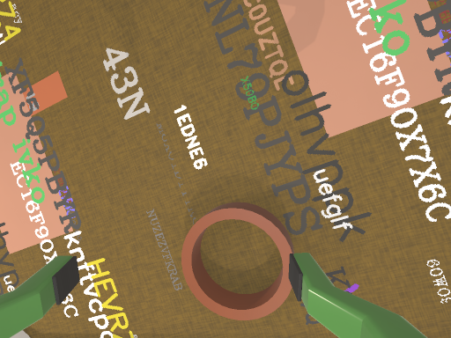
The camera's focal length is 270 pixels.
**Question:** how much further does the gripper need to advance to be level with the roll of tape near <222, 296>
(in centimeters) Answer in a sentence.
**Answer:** Counting only the direction the gripper points, the roll of tape near <222, 296> is ahead of the jaw tips by 9.0 cm.

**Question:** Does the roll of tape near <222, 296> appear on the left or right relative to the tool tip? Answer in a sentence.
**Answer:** The roll of tape near <222, 296> is positioned to the gripper's right.

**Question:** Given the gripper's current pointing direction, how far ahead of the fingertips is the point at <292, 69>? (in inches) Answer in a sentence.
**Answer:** To be level with the point at <292, 69>, the gripper must still advance 4.5 in.

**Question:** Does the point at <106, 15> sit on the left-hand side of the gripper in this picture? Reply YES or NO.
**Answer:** YES

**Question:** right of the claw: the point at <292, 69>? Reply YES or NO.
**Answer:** YES

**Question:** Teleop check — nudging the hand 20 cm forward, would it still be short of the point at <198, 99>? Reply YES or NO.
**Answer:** NO

